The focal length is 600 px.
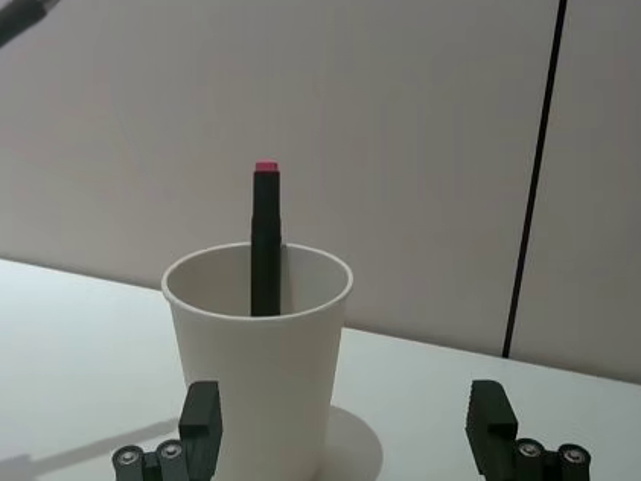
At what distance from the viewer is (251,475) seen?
0.909 ft

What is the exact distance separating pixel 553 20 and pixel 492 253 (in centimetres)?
14.7

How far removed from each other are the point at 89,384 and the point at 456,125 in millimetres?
290

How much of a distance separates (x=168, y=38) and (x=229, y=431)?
0.30 m

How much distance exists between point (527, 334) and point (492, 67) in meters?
0.18

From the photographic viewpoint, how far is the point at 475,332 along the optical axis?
43.1cm

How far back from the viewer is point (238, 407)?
25.7 cm

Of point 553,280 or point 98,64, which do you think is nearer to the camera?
point 553,280

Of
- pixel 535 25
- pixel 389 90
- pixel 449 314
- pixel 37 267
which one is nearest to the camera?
pixel 535 25

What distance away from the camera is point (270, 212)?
30.0cm

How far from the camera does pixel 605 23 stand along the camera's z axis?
0.34 m

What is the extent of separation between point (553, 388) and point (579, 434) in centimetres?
4.7

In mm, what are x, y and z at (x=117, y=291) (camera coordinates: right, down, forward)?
(-177, 45, 517)

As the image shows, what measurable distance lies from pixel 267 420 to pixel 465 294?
20.9 centimetres

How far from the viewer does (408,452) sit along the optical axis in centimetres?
32.8

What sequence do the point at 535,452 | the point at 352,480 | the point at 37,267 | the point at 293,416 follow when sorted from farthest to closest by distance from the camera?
the point at 37,267, the point at 352,480, the point at 293,416, the point at 535,452

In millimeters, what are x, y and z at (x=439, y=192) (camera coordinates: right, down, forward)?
(79, -32, 406)

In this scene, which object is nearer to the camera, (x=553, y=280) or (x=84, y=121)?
(x=553, y=280)

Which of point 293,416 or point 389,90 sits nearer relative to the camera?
point 293,416

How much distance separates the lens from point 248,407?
25.7 cm

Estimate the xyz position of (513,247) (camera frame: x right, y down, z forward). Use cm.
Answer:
(12.8, 0.5, 40.0)

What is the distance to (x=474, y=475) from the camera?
312mm

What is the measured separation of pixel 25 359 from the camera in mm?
409
